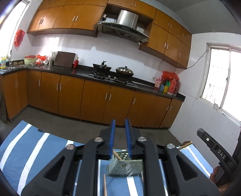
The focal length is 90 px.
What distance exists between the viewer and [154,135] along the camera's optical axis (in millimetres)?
1595

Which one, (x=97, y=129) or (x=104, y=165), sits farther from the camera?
(x=97, y=129)

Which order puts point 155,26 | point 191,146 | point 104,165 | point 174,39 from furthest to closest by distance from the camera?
point 174,39
point 155,26
point 191,146
point 104,165

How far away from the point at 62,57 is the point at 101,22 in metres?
0.97

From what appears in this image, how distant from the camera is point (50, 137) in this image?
0.31m

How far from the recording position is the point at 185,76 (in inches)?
65.81

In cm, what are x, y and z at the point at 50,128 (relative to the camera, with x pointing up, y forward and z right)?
(-43.9, 99.5, -99.9)

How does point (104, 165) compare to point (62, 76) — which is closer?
point (104, 165)

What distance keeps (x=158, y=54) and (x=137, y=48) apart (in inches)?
17.18

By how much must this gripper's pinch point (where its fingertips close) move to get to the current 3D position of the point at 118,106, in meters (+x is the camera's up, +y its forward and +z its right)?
(-0.099, 1.283, -0.030)

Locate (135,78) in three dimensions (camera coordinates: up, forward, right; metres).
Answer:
(0.409, 1.876, 0.326)

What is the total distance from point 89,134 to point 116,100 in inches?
25.60

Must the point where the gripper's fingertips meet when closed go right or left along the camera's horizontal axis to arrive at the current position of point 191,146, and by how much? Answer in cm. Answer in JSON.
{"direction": "right", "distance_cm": 57.2}

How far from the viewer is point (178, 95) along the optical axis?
1783 millimetres

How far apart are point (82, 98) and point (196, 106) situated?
1.98 metres

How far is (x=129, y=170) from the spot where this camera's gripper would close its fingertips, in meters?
0.24

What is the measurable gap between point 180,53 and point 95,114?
2.01m

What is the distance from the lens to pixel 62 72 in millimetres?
1078

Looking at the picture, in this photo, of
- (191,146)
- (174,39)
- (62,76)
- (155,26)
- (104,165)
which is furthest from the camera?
(174,39)

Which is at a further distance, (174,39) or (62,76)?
(174,39)

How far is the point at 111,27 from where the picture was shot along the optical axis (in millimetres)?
1128

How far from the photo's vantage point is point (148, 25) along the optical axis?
4.445ft

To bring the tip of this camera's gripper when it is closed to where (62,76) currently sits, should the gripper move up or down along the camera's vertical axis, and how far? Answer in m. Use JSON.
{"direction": "up", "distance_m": 0.330}

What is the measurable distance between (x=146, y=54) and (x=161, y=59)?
1.264 ft

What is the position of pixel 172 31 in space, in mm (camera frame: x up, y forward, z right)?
(1332, 1284, 1058)

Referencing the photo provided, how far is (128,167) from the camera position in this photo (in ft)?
0.75

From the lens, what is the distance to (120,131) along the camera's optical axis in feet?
4.86
